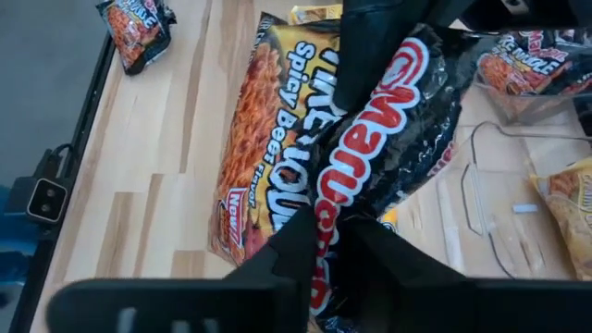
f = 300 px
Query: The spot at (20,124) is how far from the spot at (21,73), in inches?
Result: 11.6
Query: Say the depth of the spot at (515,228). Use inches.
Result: 15.2
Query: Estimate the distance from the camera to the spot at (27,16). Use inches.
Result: 61.6
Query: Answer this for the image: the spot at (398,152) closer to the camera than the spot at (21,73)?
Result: yes
